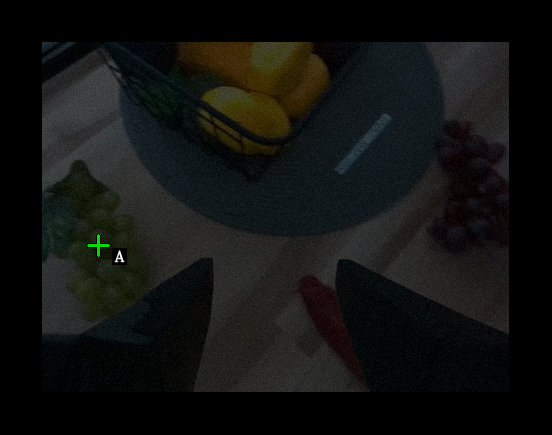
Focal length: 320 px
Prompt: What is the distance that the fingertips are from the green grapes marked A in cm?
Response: 19.2

